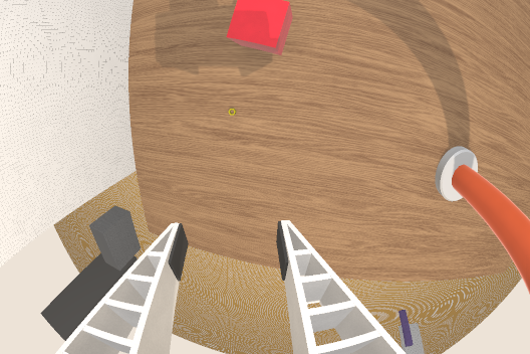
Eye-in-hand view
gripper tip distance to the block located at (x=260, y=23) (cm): 20.8
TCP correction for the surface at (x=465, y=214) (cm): right by 42.3, then down by 11.6
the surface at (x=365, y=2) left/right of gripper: right
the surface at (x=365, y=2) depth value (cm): 18.5
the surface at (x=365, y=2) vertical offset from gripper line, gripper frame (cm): up by 17.6
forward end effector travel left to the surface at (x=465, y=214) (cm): 8.2
